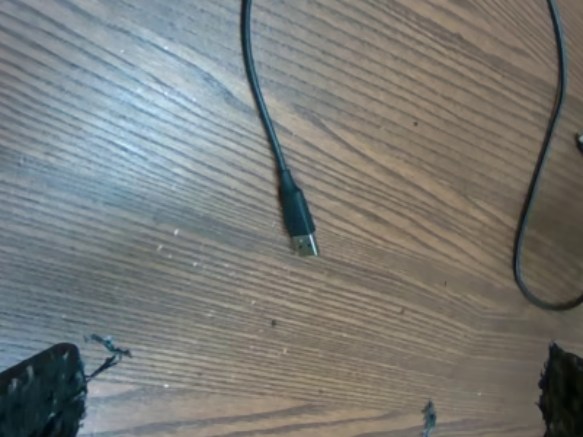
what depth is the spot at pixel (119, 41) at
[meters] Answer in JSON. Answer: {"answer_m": 0.212}
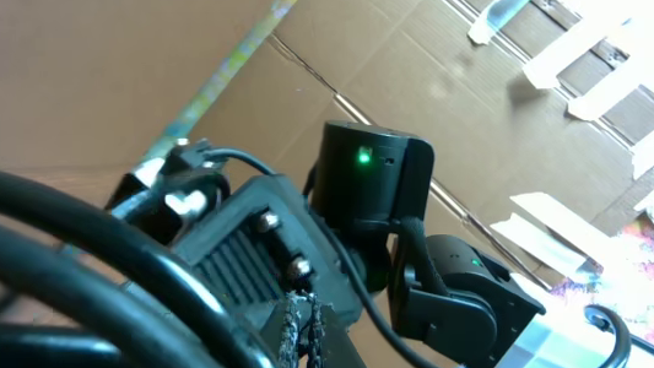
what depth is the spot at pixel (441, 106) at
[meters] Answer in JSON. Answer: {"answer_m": 0.823}
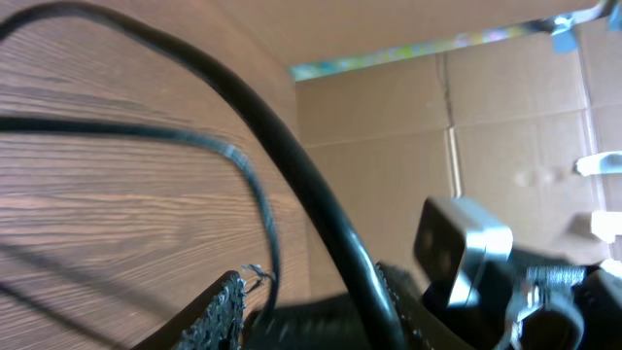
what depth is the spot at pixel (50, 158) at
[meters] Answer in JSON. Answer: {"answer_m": 0.303}
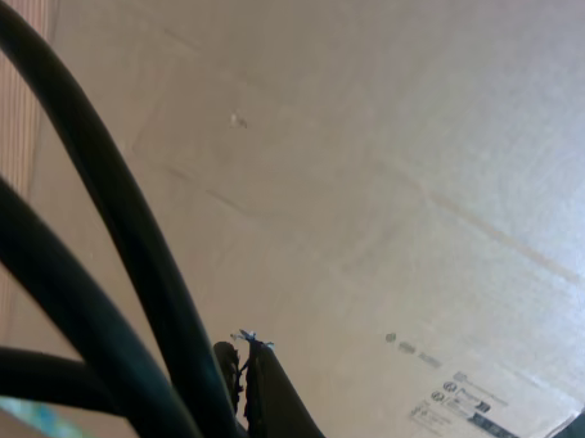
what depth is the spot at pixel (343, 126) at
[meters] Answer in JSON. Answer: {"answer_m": 0.420}
